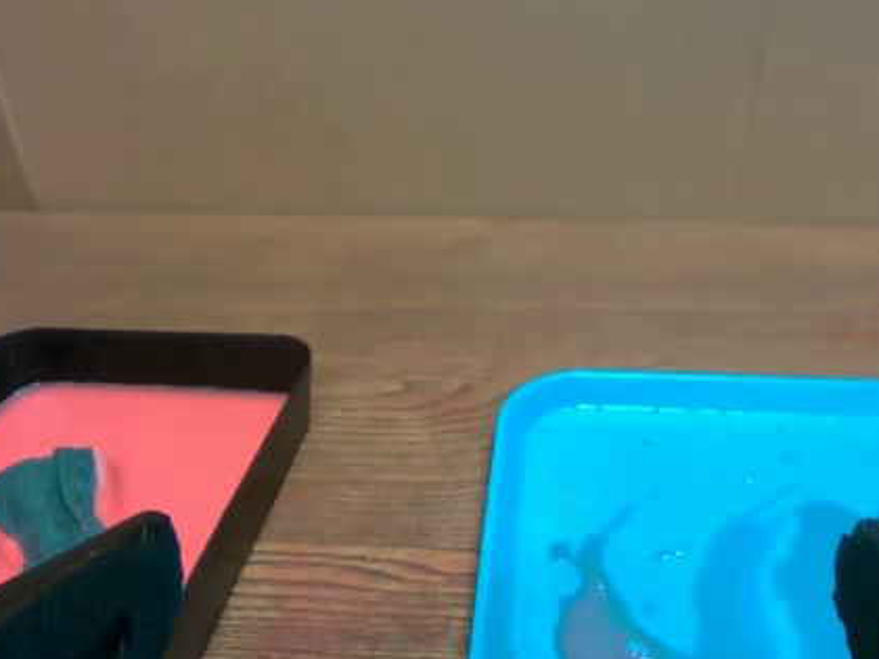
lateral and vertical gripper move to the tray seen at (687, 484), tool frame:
9 cm right / 15 cm down
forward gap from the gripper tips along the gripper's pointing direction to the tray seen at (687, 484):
19 cm
